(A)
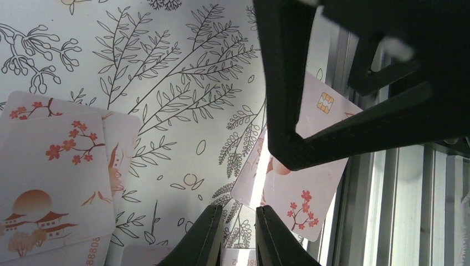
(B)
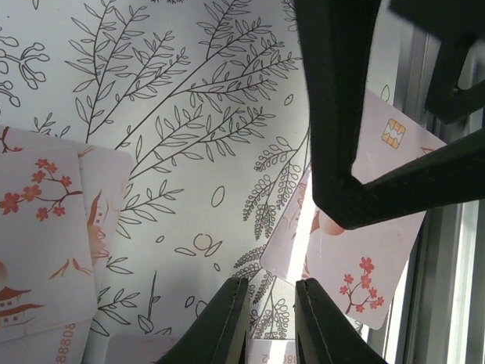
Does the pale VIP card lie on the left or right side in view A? left
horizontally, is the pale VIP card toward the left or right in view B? left
